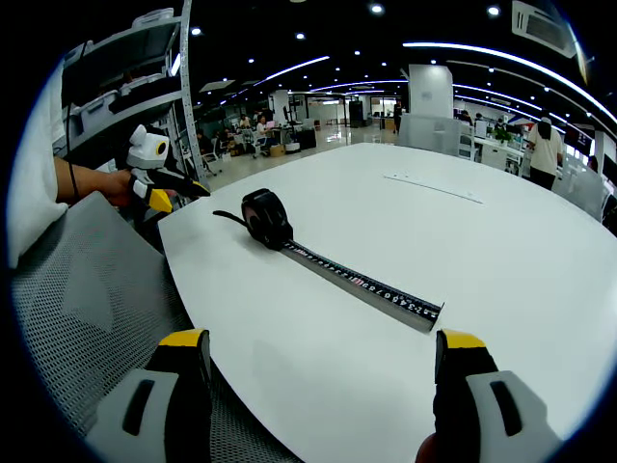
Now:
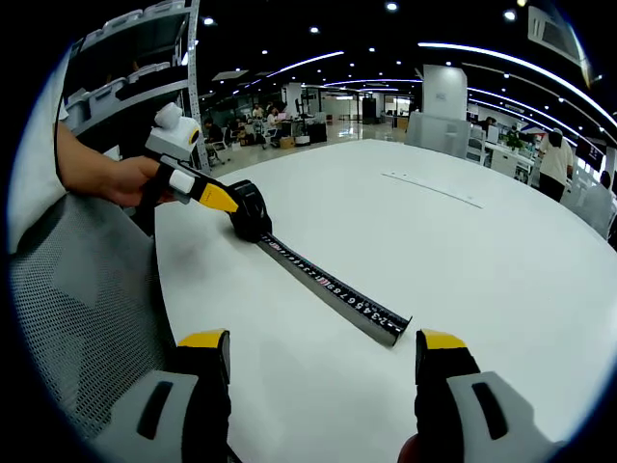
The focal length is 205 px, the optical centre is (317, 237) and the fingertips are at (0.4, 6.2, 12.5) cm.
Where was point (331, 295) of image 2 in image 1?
[367, 293]
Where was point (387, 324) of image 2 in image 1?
[423, 313]
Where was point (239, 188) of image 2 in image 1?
[258, 197]
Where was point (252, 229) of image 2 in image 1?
[273, 237]
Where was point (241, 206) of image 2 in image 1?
[262, 215]
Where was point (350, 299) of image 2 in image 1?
[386, 294]
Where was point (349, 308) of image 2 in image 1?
[386, 302]
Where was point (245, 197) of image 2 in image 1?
[266, 205]
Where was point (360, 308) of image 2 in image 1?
[396, 301]
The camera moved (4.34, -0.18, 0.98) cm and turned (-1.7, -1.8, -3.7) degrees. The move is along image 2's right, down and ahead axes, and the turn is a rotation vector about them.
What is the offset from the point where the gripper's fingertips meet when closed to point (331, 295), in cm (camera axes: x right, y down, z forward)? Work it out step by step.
Same point in image 1: (367, 293)
Lens distortion: small
Corrected for the turn = (367, 293) rotated by (1.7, 1.8, 3.7) degrees = (370, 290)
Shift in x = 370 - 331 = 39 px
Pixels from centre = 370 - 317 = 53 px
Depth = (focal length · move right - pixels from centre · move ahead) / shift = (205 · 4.34 - 53 · 0.98) / 39 = (889.7 - 51.94) / 39 = 837.76 / 39 = 21.5 cm
Right of the camera ≈ 1.5 cm
Down from the camera ≈ 6.3 cm
Offset = (right, down, depth) - fingertips = (1.5, 6.3, 21.5) - (0.4, 6.2, 12.5) = (1.1, 0.1, 9.0) cm
Between the fingers? no
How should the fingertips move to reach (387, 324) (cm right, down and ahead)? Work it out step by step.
Same point in image 1: (423, 313)
Lens distortion: too large to triangulate
Depth by eye ≈ 16.5 cm
Right of the camera ≈ 6.3 cm
Down from the camera ≈ 7.9 cm
Offset = (right, down, depth) - fingertips = (6.3, 7.9, 16.5) - (0.4, 6.2, 12.5) = (5.9, 1.7, 4.0) cm
Between the fingers? no
